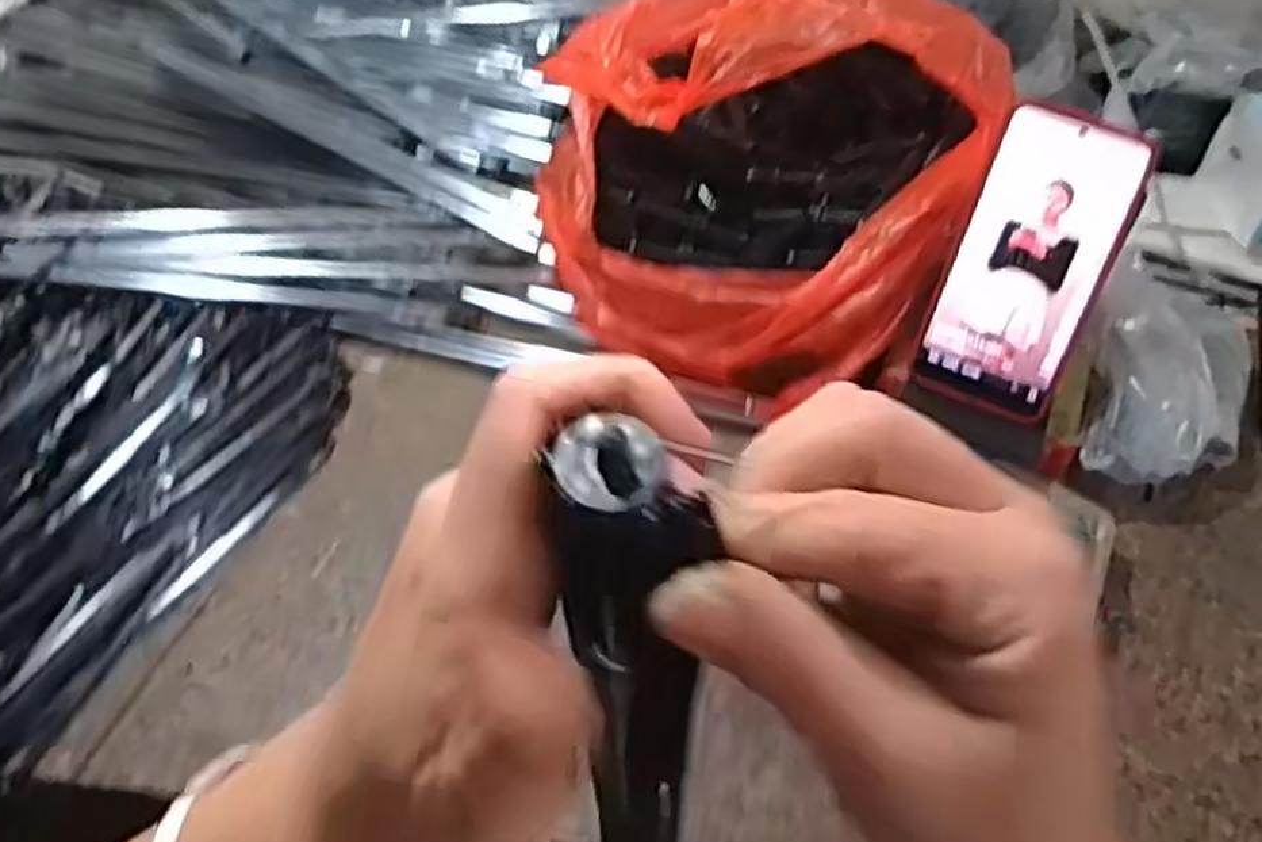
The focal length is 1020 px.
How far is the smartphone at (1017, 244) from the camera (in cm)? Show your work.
Opposite edges: (1092, 120), (975, 408)
Real size across the line of sight: about 16.6 cm
Size in the image = sqrt((1092 - 975)^2 + (408 - 120)^2) = 311 px
Depth = focal length * real size / size in the image = 1020 * 16.6 / 311 = 54.4 cm
